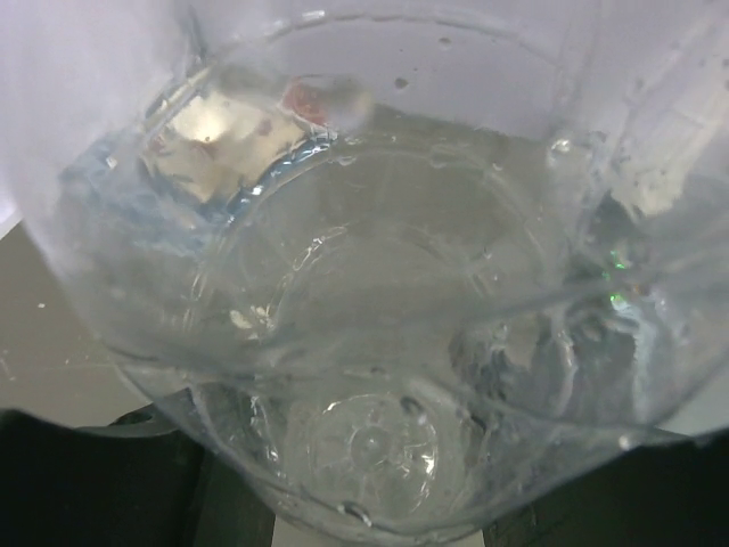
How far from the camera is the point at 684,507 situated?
0.029m

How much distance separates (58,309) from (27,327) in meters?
0.036

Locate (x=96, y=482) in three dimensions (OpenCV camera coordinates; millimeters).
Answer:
(-19, 15, 31)

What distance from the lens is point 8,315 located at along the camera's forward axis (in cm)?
52.4

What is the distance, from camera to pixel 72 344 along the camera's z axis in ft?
1.662

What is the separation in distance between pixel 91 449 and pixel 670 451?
0.042 m

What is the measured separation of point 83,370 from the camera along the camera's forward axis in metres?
0.490

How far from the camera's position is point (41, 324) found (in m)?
0.519

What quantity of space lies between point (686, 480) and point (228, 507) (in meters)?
0.032

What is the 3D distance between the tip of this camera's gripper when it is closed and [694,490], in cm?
12.1

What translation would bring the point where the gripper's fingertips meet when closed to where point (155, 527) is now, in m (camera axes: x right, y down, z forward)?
(-0.015, -0.002, -0.120)

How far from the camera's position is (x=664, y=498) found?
0.030m

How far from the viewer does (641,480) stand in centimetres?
3.0

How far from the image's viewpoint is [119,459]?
0.032m

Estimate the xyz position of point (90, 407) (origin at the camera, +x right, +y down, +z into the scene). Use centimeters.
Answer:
(-29.8, 14.2, 46.8)

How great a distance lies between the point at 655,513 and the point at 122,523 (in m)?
0.035

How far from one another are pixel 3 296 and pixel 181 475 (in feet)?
2.185

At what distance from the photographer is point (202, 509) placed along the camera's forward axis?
30 millimetres

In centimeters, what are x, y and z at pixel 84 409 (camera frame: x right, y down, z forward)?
(-30.3, 14.4, 46.7)
